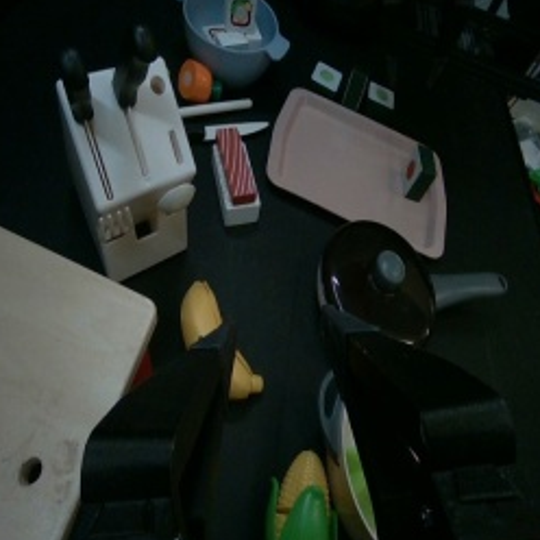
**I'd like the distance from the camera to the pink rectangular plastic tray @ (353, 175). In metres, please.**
The distance between the lens and the pink rectangular plastic tray @ (353, 175) is 0.433 m.

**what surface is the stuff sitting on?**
a black tabletop or cloth

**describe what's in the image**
A black two-fingered gripper reaches over toy kitchen items, including a banana, corn, a lidded pan, a pink tray, a knife block, a blue bowl and a wooden board.

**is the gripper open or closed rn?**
open

